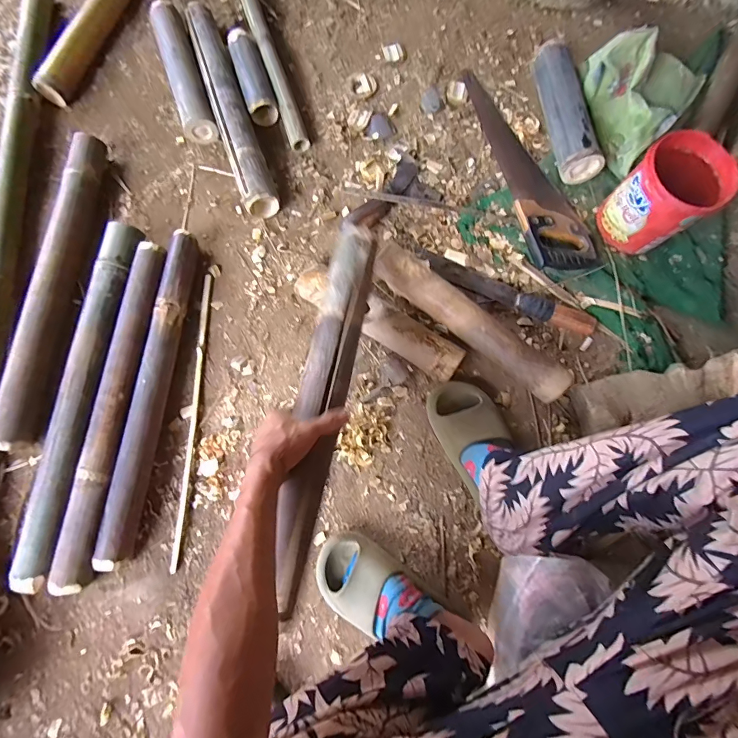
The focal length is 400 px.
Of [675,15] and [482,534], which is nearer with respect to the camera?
[482,534]

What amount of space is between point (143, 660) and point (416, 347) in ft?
2.102

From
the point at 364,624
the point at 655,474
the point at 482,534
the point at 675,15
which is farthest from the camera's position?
the point at 675,15

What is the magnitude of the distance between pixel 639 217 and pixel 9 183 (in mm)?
1139

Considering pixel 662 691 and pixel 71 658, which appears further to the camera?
pixel 71 658

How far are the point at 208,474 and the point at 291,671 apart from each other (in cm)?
32.3

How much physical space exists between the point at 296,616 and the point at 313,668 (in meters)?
0.077

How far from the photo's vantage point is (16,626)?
63.0 centimetres

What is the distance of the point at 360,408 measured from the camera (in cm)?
68.6

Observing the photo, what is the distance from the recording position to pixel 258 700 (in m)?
0.295

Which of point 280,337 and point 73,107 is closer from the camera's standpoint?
point 280,337

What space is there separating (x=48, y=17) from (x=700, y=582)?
1.470 meters

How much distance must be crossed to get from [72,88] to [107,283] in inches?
19.79

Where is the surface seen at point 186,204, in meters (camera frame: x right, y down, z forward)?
(-0.360, -0.325, 0.786)

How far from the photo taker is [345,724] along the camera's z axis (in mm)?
386

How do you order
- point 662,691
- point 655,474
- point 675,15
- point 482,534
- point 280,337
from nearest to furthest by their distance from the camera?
1. point 662,691
2. point 655,474
3. point 482,534
4. point 280,337
5. point 675,15

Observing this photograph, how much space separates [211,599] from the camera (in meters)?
0.324

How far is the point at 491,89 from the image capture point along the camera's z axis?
2.707 feet

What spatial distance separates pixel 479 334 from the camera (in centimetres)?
65.4

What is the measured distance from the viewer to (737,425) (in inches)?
14.56

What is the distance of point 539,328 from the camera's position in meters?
0.717

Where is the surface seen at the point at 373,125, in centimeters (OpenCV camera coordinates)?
(1.0, -49.9, 80.5)

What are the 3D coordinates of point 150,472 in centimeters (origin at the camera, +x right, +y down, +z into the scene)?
(-35.7, 16.8, 65.9)
